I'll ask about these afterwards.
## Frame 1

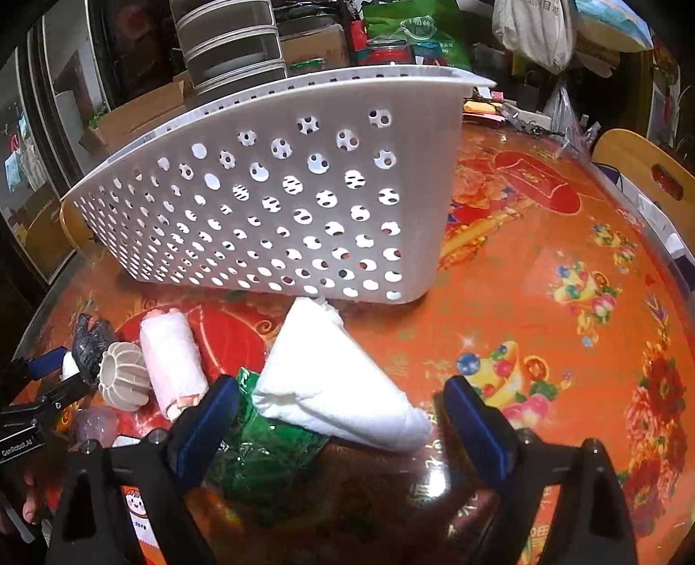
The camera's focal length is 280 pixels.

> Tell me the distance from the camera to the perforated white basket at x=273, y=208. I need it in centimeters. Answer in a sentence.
The scene depth at the perforated white basket at x=273, y=208 is 11.8 cm.
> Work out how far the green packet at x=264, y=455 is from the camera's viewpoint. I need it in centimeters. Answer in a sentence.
The image puts the green packet at x=264, y=455 at a depth of 10.8 cm.
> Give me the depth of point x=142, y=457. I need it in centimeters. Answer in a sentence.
The image puts point x=142, y=457 at a depth of 5.0 cm.
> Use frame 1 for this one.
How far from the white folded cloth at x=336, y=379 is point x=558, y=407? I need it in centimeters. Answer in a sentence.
The white folded cloth at x=336, y=379 lies at a distance from point x=558, y=407 of about 13.0 cm.
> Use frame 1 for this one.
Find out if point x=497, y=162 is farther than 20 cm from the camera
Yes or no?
yes
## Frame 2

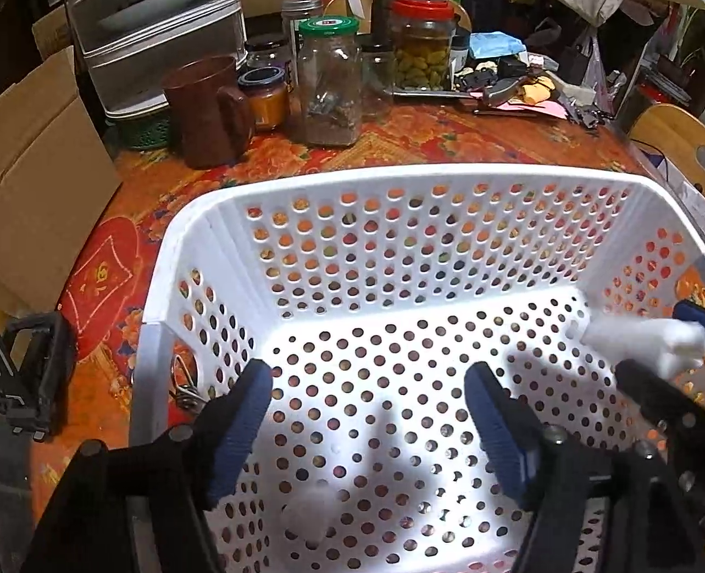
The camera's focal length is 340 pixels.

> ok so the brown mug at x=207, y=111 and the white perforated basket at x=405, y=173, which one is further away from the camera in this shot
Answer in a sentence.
In this photo, of the brown mug at x=207, y=111 and the white perforated basket at x=405, y=173, the more distant one is the brown mug.
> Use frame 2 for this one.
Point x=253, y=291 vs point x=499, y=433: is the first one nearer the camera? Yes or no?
no
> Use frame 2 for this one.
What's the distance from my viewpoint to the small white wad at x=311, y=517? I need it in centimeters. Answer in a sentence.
The small white wad at x=311, y=517 has a depth from the camera of 19.7 cm.
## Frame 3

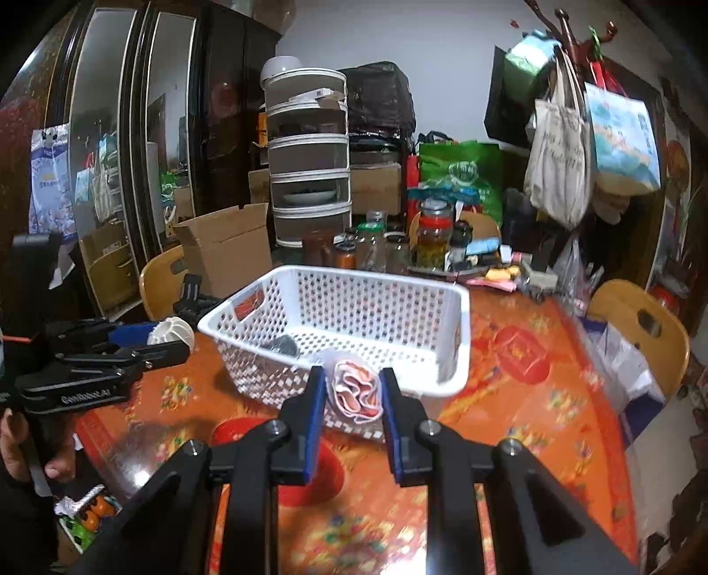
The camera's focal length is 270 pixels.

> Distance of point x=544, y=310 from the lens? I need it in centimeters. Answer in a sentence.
In camera coordinates, point x=544, y=310 has a depth of 56.5 cm.
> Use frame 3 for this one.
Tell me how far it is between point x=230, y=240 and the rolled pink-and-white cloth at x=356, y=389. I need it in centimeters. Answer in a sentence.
The segment joining point x=230, y=240 and the rolled pink-and-white cloth at x=356, y=389 has a length of 66.1 cm.
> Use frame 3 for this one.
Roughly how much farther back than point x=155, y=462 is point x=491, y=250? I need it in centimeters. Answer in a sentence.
The depth of point x=491, y=250 exceeds that of point x=155, y=462 by 45.0 cm.
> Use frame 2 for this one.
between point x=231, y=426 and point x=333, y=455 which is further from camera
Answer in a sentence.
Comparing point x=333, y=455 and point x=231, y=426, the more distant object is point x=333, y=455.
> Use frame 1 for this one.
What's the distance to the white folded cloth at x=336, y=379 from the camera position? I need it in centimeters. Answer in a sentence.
The image puts the white folded cloth at x=336, y=379 at a depth of 11.0 cm.
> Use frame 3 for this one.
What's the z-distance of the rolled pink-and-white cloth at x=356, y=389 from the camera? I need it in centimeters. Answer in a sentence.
The distance from the camera to the rolled pink-and-white cloth at x=356, y=389 is 12.5 cm.
